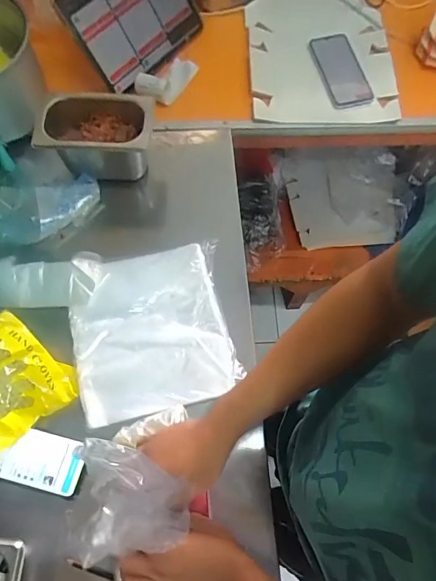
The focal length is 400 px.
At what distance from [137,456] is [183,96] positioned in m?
0.733

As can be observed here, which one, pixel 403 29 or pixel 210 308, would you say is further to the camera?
pixel 403 29

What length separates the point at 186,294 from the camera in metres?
0.621

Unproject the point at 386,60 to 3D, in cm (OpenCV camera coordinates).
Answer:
(34.5, -45.6, 92.3)

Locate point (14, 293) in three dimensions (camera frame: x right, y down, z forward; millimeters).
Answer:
(-314, 12, 628)

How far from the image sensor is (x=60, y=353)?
64.9 centimetres

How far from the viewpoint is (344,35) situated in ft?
2.975

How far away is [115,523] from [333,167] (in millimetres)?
1307

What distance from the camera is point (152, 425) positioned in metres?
0.490

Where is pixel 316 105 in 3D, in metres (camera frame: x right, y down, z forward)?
(0.203, -0.366, 0.911)

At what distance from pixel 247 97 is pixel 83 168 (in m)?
0.356

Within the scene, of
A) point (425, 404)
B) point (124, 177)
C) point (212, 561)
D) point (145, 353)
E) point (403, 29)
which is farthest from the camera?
point (403, 29)

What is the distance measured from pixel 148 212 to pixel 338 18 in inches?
21.05

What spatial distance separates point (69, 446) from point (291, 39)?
870 mm

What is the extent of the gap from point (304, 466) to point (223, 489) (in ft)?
0.605

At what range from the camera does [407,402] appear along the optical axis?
273 millimetres

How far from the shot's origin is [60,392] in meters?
0.550

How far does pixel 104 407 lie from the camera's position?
0.549 metres

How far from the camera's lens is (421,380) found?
0.260m

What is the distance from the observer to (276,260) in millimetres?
1415

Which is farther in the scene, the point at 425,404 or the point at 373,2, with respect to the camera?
the point at 373,2

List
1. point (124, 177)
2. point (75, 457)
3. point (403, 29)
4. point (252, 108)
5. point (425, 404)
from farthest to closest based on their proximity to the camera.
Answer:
1. point (403, 29)
2. point (252, 108)
3. point (124, 177)
4. point (75, 457)
5. point (425, 404)
